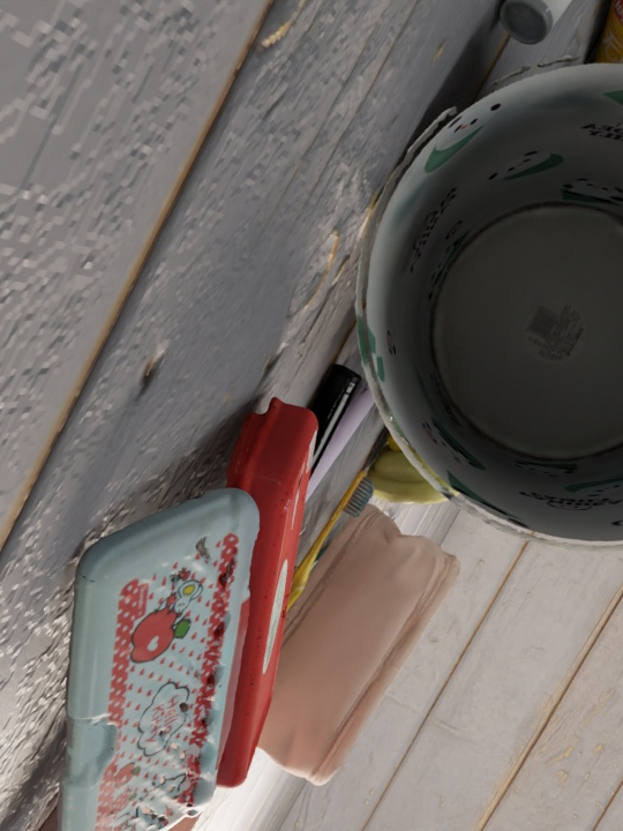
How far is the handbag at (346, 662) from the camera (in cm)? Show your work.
Edge pixels: (420, 536), (279, 766)
Physical span ≈ 21.3 cm
Apparent span = √((420 − 279)² + (766 − 536)²) = 270 px
Focal length ≈ 1060 px
Distance from the camera = focal length × physical span ÷ apparent span = 1060 × 21.3 ÷ 270 = 83.6 cm
